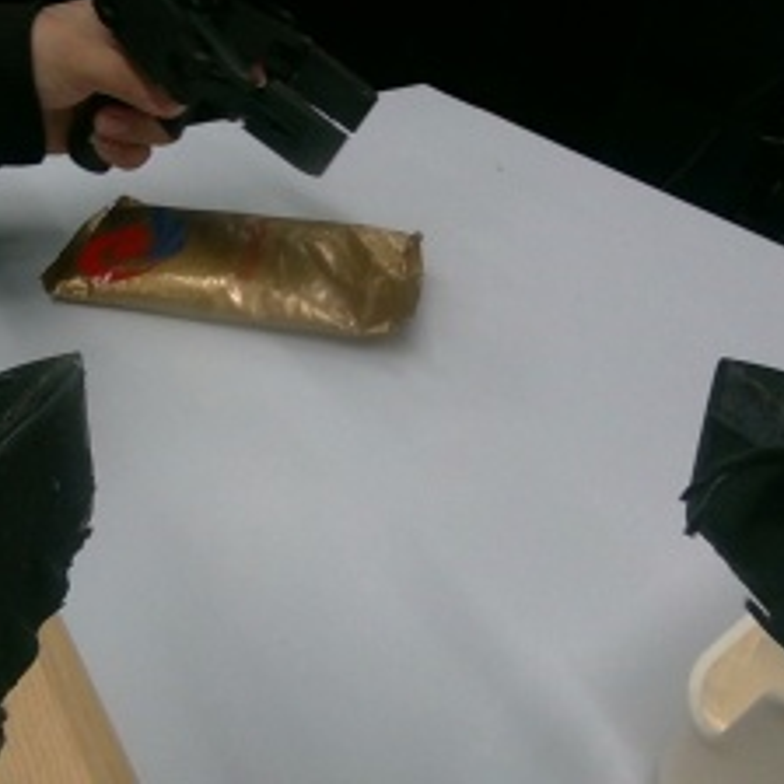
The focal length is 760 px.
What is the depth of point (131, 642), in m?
0.251
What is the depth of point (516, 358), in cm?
38.9
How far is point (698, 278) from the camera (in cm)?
46.4
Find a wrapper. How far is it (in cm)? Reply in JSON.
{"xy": [302, 274], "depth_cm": 39.6}
